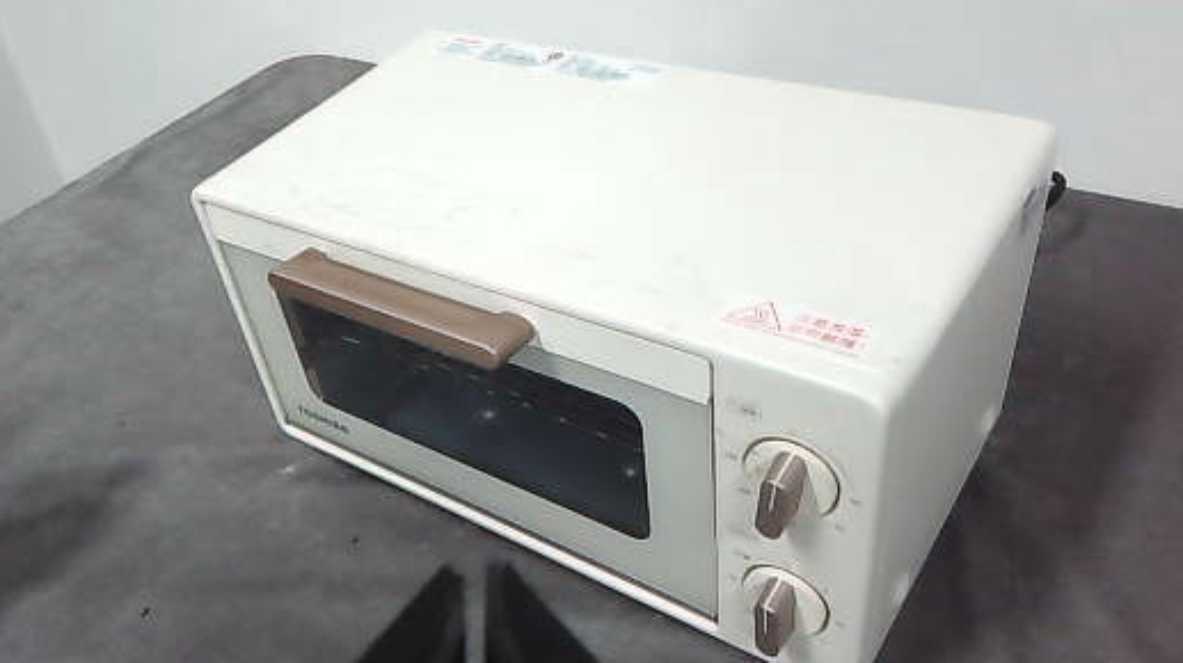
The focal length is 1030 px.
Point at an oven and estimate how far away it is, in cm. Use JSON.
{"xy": [634, 332], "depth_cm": 39.7}
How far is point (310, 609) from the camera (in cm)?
56.8
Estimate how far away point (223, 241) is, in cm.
55.0
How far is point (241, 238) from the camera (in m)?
0.54
